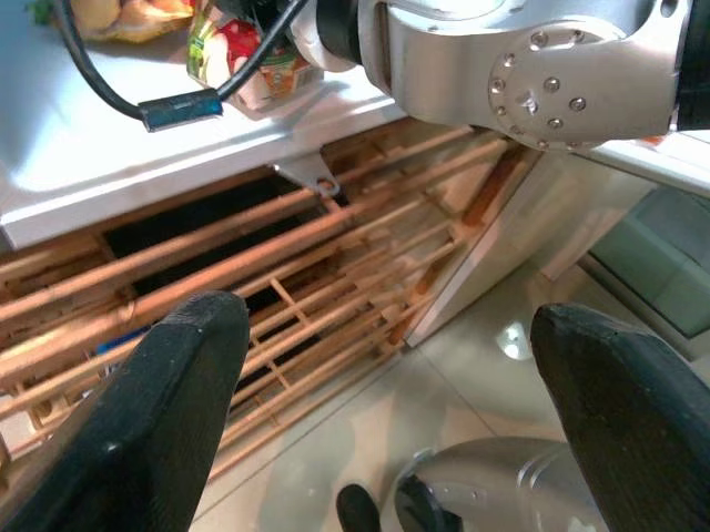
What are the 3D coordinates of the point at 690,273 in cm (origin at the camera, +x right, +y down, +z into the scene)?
(78.7, 1.4, 105.9)

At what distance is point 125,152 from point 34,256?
0.283 ft

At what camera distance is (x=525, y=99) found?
16.4 cm

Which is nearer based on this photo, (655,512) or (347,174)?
(655,512)

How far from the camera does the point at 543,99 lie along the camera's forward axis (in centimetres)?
16.1

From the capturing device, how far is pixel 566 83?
0.503 feet

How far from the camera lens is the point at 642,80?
14.1 cm

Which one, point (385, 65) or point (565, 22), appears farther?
point (385, 65)

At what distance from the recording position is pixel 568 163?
1.851 ft

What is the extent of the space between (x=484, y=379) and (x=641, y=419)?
0.95m

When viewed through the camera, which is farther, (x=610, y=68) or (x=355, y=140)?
(x=355, y=140)

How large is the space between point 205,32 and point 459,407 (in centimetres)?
83.8

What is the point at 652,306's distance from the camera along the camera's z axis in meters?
1.14

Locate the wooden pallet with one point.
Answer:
(279, 276)

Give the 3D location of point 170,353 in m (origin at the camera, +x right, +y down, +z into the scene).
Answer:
(-0.029, 0.013, 0.067)

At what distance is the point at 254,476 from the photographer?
0.78m

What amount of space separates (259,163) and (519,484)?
1.039 ft

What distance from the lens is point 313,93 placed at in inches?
12.69
